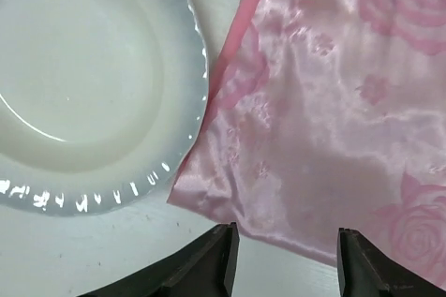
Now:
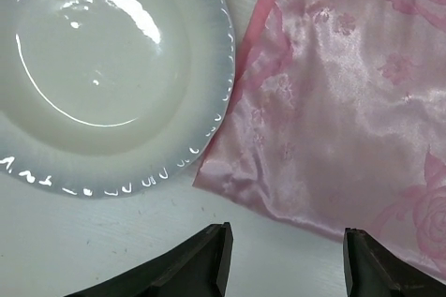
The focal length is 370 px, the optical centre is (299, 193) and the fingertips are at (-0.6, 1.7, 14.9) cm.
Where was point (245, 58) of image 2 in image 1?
[221, 77]
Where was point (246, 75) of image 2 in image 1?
[221, 93]
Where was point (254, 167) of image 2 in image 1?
[228, 185]
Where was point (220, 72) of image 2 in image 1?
[193, 92]
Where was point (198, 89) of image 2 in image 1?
[171, 108]
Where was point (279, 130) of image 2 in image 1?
[254, 149]
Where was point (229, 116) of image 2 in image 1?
[203, 134]
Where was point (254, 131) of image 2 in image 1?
[229, 150]
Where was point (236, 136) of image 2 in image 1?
[210, 154]
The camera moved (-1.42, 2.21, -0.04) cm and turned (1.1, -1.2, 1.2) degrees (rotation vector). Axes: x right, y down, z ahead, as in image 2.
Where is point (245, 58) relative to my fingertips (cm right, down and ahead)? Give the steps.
Match in image 1: (221, 77)
Lens distortion: small
With the camera's turn undone = (221, 77) rotated by (-1.1, 1.2, -1.2) degrees = (227, 87)
Shift in y = 87 - 58 = 29 px
Pixels from centre = 87 - 193 = -106 px
Depth = (focal length * move down - pixels from centre * move ahead) / shift = (370 * 2.21 - (-106) * (-0.04)) / 29 = (817.7 - 4.24) / 29 = 813.46 / 29 = 28.1 cm
Right of the camera = (x - centre x) * depth / focal length = (245 - 299) * 28.1 / 370 = -4.1 cm
Down from the camera = (y - centre y) * depth / focal length = (58 - 193) * 28.1 / 370 = -10.3 cm
From the fingertips = (right, down, depth) - fingertips = (-4.1, -10.3, 28.1) - (-0.6, 1.7, 14.9) = (-3.5, -12.0, 13.2) cm
Is that point where the fingertips would close? no
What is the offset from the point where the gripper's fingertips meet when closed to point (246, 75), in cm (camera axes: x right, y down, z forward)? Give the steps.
Match in image 1: (221, 93)
Lens distortion: small
With the camera's turn undone = (221, 93) rotated by (-1.1, 1.2, -1.2) degrees = (227, 103)
Shift in y = 103 - 75 = 28 px
Pixels from centre = 103 - 193 = -90 px
Depth = (focal length * move down - pixels from centre * move ahead) / shift = (370 * 2.21 - (-90) * (-0.04)) / 28 = (817.7 - 3.6) / 28 = 814.1 / 28 = 29.1 cm
Right of the camera = (x - centre x) * depth / focal length = (246 - 299) * 29.1 / 370 = -4.2 cm
Down from the camera = (y - centre y) * depth / focal length = (75 - 193) * 29.1 / 370 = -9.3 cm
From the fingertips = (right, down, depth) - fingertips = (-4.2, -9.3, 29.1) - (-0.6, 1.7, 14.9) = (-3.6, -11.0, 14.2) cm
Is that point where the fingertips would close? no
